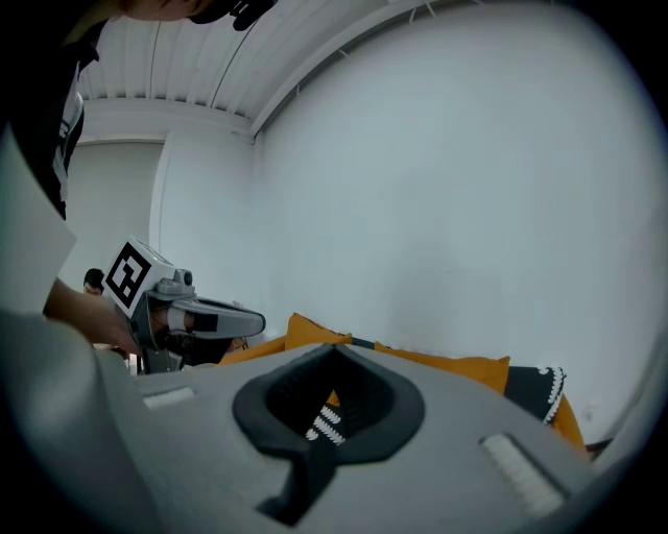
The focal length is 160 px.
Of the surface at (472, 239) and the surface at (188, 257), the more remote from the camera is the surface at (188, 257).
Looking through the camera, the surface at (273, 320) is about 148.9 cm away.
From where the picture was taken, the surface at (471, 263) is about 47.7 cm away.
